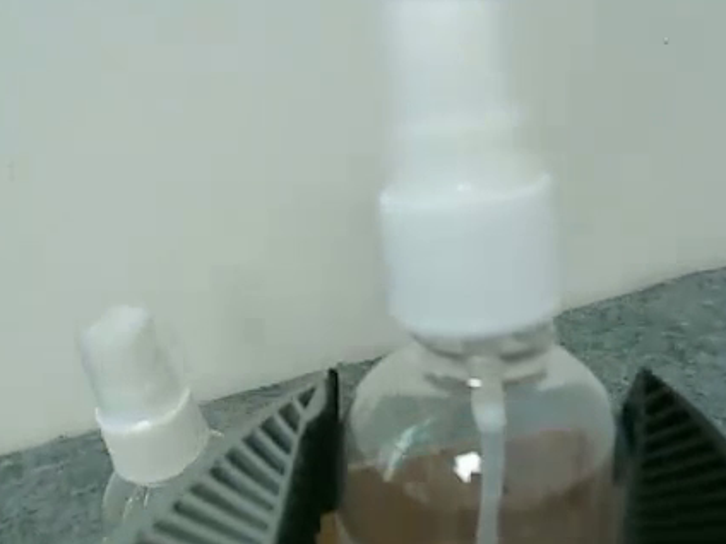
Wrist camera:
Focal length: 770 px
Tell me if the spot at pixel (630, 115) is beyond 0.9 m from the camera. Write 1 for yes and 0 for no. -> 0
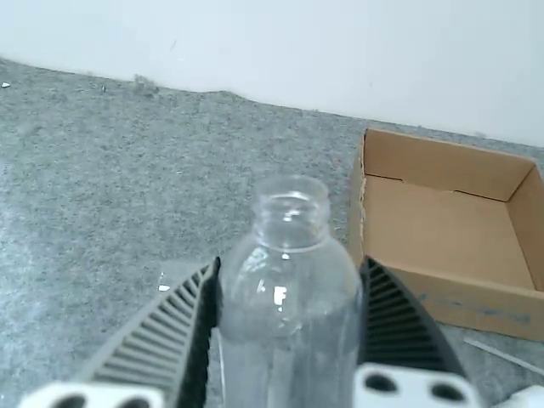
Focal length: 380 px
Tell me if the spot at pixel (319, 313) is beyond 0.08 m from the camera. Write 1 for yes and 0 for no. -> 1
